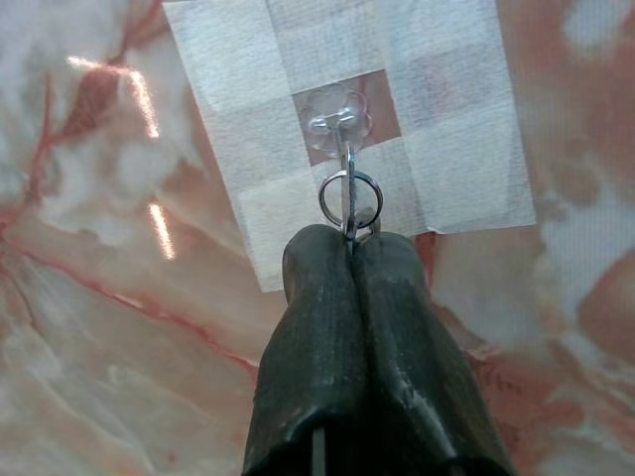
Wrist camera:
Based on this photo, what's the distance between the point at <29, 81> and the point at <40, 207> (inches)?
Approximately 2.0 inches.
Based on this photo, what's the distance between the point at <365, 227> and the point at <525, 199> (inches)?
Approximately 2.0 inches.
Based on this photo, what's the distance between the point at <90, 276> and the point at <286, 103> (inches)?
Approximately 4.6 inches.
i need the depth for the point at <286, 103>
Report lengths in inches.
Approximately 5.0 inches.
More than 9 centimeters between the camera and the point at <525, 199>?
Yes.
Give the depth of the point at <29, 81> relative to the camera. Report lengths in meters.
Approximately 0.147 meters.
